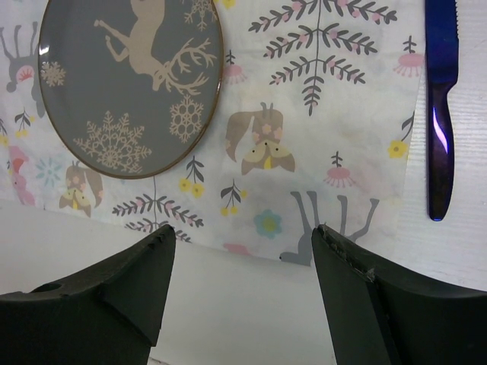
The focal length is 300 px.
How far from the tips of my gripper is the dark blue knife?
A) 94 mm
B) 198 mm
C) 416 mm
B)
need to line the fingers up with the plate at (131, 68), which way, left or right?
A) left
B) right
A)
how far is the plate in front of gripper along the direction its pointing
A) 197 mm
B) 93 mm
C) 44 mm
D) 418 mm
A)
